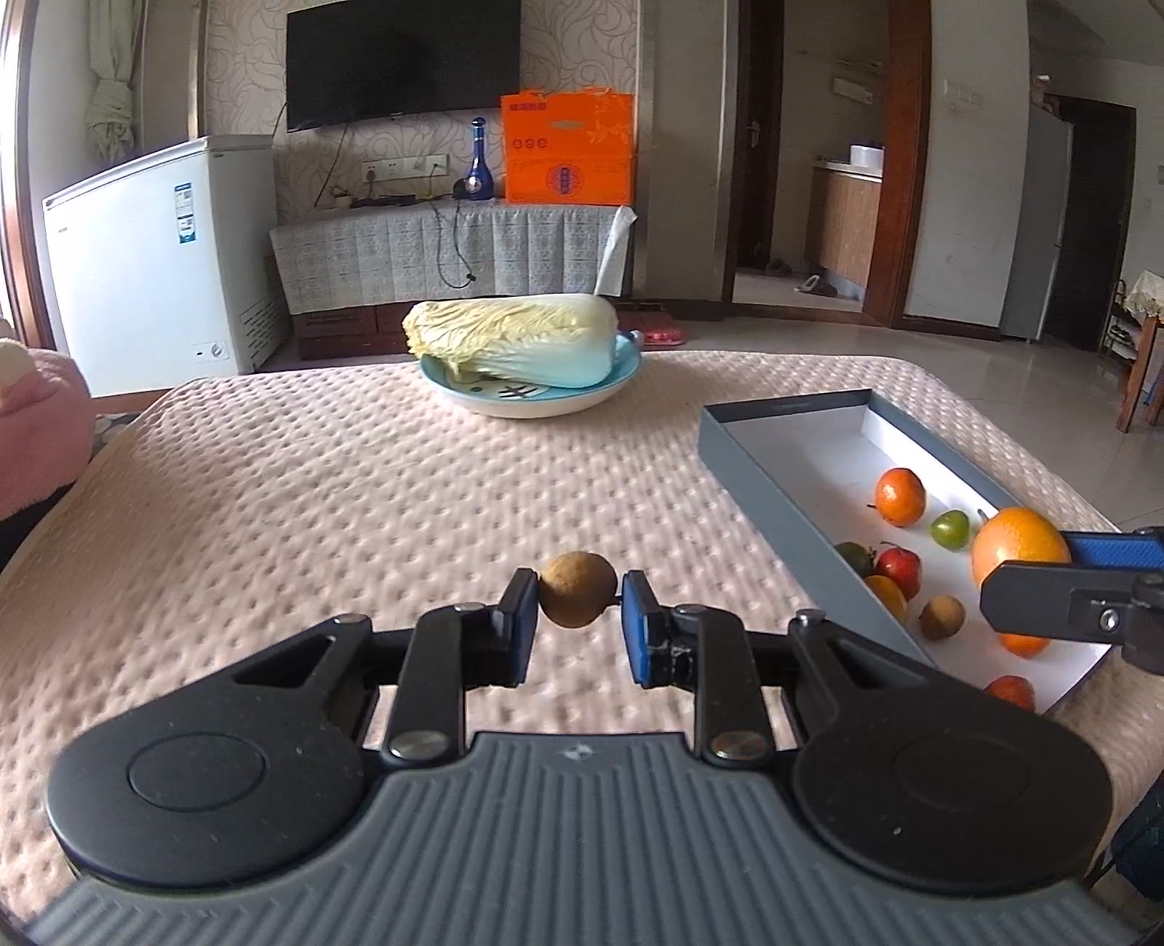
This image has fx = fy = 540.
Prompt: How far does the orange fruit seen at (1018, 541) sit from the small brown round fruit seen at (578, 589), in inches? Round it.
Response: approximately 5 inches

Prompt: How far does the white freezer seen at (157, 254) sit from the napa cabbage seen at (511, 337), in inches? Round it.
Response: approximately 66 inches

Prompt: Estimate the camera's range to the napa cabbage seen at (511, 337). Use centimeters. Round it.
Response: approximately 46 centimeters

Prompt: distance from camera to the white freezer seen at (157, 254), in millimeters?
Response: approximately 1289 millimeters

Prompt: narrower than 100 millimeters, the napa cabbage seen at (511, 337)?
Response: yes

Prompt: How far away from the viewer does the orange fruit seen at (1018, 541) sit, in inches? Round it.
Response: approximately 4 inches

